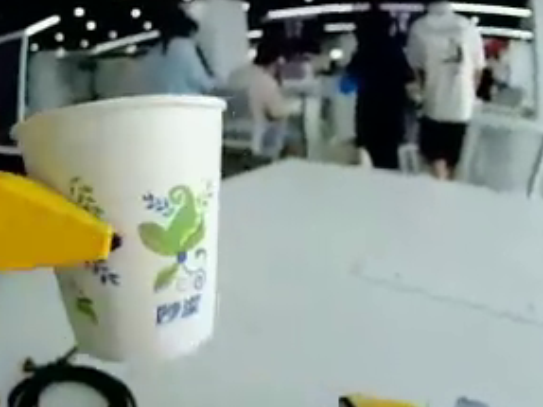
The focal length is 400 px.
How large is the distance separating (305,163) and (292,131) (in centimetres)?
242.3

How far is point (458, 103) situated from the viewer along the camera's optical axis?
7.603 ft

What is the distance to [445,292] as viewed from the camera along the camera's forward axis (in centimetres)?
47.7

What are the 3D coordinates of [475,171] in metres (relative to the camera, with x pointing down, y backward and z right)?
(-0.139, -1.516, 0.864)

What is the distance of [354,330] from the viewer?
407mm

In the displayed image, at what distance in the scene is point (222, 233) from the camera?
0.662 m

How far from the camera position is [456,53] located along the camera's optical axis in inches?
87.98

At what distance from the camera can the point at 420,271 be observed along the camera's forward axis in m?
0.531

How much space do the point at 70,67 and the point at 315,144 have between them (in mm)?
3616

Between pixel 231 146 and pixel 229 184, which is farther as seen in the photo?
pixel 231 146

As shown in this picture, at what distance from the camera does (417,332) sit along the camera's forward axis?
15.74 inches

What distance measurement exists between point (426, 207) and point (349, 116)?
3.878 m

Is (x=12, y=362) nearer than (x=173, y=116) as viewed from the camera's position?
No

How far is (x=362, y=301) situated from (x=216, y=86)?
2.722m

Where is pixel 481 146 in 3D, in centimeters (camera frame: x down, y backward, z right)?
(-23.1, -146.3, 86.9)

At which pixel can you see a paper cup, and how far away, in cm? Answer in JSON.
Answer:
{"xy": [135, 226], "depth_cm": 10.7}

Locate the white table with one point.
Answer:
(536, 345)

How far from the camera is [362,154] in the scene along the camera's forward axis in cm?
251.2

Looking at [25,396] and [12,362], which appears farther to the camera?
[12,362]
